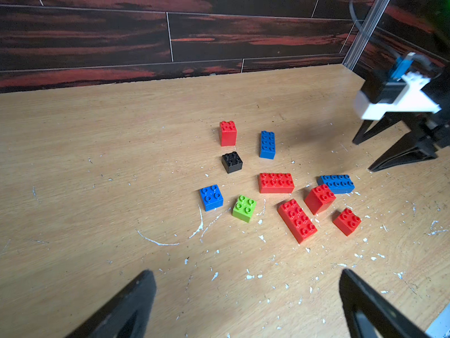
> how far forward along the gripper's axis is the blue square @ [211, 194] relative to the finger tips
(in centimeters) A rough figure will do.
roughly 20 cm
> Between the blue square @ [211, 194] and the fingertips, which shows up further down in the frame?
the fingertips
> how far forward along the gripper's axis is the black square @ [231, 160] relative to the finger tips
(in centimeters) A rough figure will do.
roughly 27 cm
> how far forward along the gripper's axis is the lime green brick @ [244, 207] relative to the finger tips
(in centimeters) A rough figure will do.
roughly 19 cm
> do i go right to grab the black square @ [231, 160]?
no
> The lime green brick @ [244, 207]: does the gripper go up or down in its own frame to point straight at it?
down
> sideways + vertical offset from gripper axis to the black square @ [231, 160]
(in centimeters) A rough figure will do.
2 cm to the left, then 6 cm down
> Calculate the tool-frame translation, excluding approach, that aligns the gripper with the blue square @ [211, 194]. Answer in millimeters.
51 mm to the left, then 89 mm down
